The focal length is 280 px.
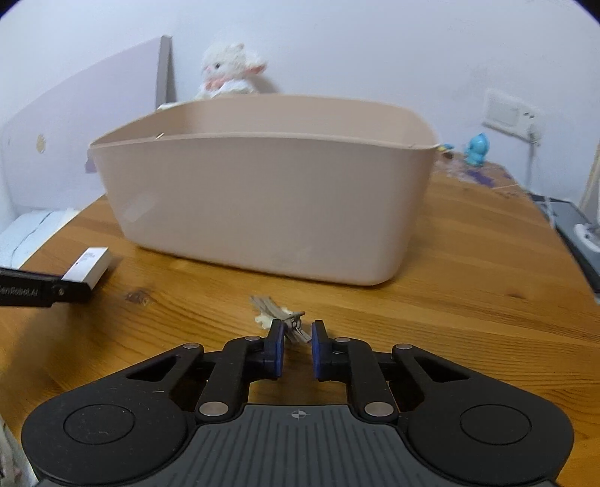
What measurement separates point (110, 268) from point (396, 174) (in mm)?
274

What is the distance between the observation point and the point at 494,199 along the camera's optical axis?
14.62 inches

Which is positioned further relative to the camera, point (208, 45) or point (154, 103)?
point (154, 103)

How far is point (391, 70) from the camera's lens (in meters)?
0.488

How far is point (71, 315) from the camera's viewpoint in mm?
193

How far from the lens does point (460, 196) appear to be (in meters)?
0.365

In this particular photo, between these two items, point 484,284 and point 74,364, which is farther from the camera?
point 484,284

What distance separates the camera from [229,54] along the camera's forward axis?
0.462 meters

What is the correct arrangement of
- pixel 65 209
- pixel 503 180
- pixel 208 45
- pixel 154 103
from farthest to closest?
pixel 65 209
pixel 154 103
pixel 208 45
pixel 503 180

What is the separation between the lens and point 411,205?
164 millimetres

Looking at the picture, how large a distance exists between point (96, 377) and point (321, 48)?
0.688m

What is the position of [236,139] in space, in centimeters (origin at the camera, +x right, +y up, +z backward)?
(-3.6, 7.0, -14.6)

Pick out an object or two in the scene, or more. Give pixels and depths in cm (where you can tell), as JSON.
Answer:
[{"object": "blue figurine", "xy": [476, 149], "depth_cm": 47.1}, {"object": "big beige bin", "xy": [262, 209], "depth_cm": 17.9}, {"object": "wall socket", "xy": [510, 116], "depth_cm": 44.9}, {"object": "beige hair clip", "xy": [279, 312]}]

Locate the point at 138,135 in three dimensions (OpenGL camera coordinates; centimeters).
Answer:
(-18.6, 14.7, -26.1)

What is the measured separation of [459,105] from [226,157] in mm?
603

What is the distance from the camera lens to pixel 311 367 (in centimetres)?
17.1

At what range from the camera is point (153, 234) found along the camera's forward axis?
23.0cm

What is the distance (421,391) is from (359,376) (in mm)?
18
